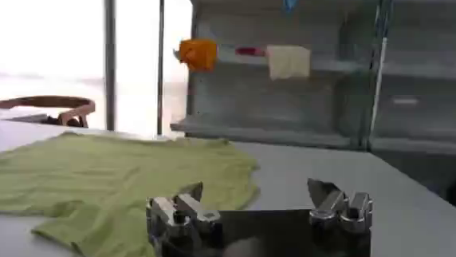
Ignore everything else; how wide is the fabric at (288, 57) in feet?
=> ~0.6 ft.
